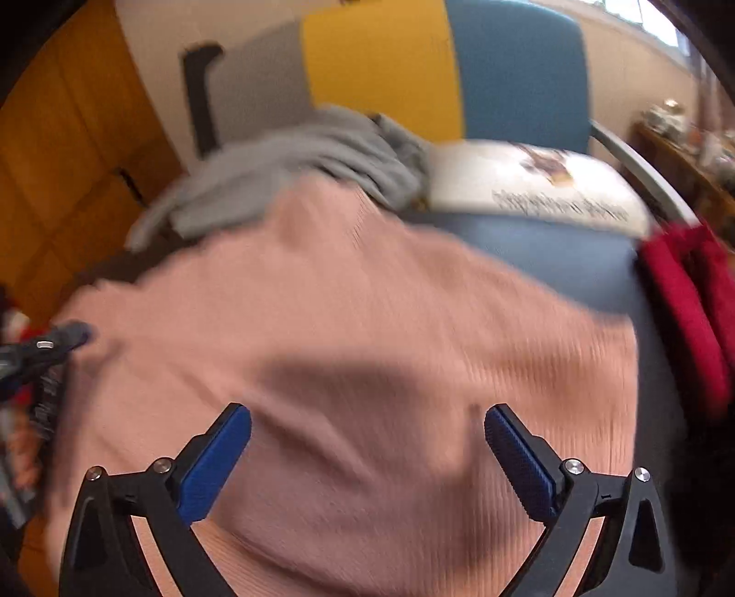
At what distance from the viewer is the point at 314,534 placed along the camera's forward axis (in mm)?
109

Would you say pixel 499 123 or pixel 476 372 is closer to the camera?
pixel 476 372

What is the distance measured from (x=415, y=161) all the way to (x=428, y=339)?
1.813 feet

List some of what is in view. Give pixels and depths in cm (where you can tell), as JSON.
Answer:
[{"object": "red garment", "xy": [689, 294]}, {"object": "pink sweater", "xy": [368, 331], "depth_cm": 16.8}]

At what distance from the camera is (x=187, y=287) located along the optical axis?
23.5 cm

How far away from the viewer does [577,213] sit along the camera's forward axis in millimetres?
360

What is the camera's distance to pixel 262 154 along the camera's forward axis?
0.539 metres

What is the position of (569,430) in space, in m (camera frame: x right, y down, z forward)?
(0.105, 0.057, 0.110)

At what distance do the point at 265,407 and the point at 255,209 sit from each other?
48.9cm

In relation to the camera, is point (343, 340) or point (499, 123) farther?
point (499, 123)

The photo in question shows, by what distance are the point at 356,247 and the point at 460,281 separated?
8.4cm

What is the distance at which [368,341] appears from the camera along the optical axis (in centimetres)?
16.4

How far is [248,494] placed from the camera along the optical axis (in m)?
0.124

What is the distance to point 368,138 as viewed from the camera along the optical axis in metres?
0.520

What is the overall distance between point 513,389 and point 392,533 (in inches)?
3.68

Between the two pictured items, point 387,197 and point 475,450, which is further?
point 387,197

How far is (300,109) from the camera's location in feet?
1.994

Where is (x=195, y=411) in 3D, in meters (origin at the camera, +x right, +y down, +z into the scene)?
(-0.114, 0.061, 0.159)
